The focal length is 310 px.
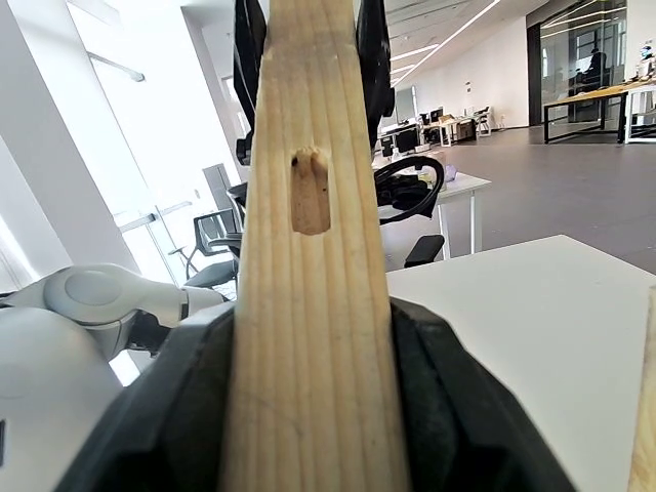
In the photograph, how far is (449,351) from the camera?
0.207ft

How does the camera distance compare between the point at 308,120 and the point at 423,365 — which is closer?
the point at 423,365

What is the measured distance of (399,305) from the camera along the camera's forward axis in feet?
0.27

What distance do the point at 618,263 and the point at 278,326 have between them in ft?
2.46

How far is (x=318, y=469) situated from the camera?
0.07m

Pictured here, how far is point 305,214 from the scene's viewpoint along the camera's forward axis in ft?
0.32

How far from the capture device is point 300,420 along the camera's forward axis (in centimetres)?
7.0

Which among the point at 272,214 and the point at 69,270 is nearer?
the point at 272,214

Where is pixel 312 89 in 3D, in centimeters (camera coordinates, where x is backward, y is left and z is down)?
(-11.2, 0.4, -6.7)

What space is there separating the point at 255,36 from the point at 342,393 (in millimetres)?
142

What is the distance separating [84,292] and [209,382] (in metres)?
0.29

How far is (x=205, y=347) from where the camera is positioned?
6.7 cm

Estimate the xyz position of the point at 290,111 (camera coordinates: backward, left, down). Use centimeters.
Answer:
(-10.9, 1.1, -5.7)

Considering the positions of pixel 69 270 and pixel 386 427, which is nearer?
pixel 386 427

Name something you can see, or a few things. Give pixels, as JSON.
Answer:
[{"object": "long desk", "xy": [599, 97]}, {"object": "glass partition", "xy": [574, 42]}]

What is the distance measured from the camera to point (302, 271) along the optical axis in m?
0.08

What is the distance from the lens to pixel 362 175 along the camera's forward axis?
9.5 cm

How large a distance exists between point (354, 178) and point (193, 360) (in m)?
0.07
